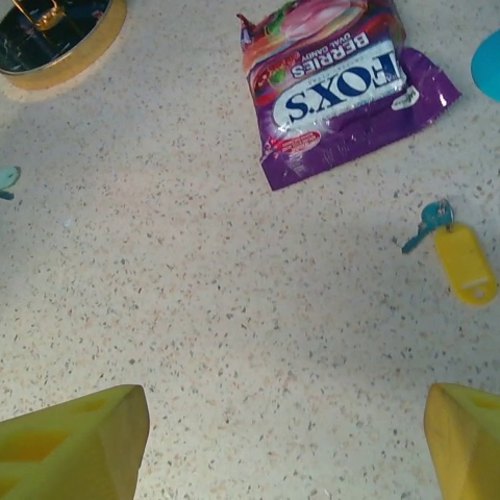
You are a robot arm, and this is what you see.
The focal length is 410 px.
1. When the purple candy packet at (339, 91) is spotted after the yellow tag at (473, 281) during a straight side-to-side glance across the photo, toward which side, left or right, is the glance moving?
Left
2. If x increases rightward in the image, is the image x of the purple candy packet at (339, 91) minus the image x of the yellow tag at (473, 281) positive or negative?
Negative
